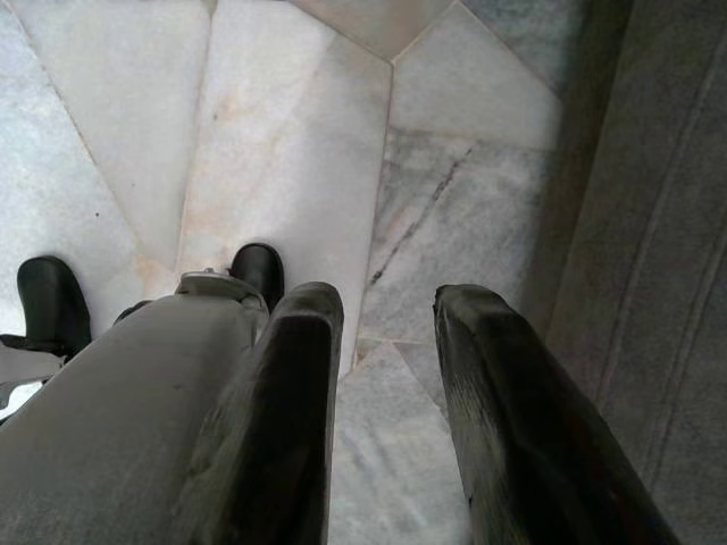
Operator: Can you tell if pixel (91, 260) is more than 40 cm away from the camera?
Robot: yes
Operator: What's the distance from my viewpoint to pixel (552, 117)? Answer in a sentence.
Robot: From where the picture was taken, pixel (552, 117) is about 63.9 cm away.
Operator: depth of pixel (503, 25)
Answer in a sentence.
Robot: Seen from the camera, pixel (503, 25) lies at a depth of 61.6 cm.
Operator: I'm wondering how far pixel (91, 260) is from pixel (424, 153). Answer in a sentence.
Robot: As the crow flies, pixel (424, 153) to pixel (91, 260) is 47.8 cm.
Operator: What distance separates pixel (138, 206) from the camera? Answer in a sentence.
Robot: The z-distance from the camera to pixel (138, 206) is 61.0 cm.
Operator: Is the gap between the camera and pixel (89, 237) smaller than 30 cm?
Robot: no
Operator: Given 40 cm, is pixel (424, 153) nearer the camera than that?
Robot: no
